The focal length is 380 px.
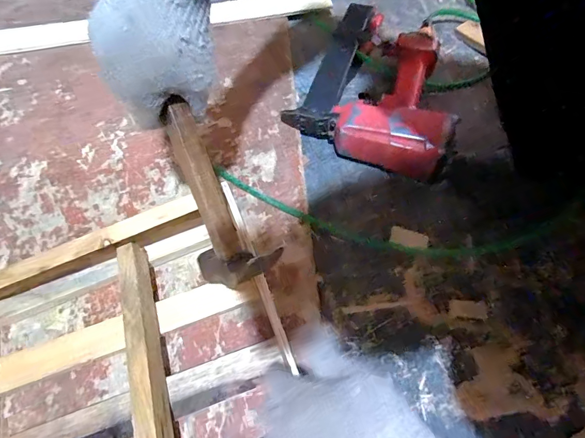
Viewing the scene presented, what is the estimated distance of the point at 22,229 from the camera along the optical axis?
1.555ft

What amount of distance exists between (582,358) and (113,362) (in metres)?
0.496

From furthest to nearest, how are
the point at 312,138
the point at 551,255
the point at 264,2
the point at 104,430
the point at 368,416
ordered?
the point at 264,2 → the point at 312,138 → the point at 551,255 → the point at 104,430 → the point at 368,416

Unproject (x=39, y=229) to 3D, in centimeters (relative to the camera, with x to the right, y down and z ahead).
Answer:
(-32.2, 1.3, 47.2)

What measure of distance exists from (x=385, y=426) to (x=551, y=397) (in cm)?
26.0

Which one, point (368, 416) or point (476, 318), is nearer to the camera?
point (368, 416)

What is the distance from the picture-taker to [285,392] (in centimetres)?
28.5

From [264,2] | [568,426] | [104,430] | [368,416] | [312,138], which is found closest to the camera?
[368,416]

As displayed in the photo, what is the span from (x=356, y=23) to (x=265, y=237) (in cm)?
41.7

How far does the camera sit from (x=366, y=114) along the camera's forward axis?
50.5 cm

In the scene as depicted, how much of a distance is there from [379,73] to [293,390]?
0.510 m

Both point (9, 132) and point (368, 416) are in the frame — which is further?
point (9, 132)

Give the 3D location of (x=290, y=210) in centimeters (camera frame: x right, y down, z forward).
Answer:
(-0.3, -1.1, 48.2)

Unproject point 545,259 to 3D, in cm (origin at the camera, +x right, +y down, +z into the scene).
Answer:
(29.4, 4.6, 44.7)

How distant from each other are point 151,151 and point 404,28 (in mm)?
507

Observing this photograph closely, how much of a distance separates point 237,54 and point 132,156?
0.254 metres

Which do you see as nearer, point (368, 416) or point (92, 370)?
point (368, 416)

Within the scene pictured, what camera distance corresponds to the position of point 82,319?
0.419 m

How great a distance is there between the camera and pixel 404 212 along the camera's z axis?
48.7cm

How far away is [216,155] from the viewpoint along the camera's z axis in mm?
526

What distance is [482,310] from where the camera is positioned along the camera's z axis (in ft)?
1.451

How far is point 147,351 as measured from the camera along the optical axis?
345 mm

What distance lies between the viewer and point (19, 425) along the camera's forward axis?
368 millimetres
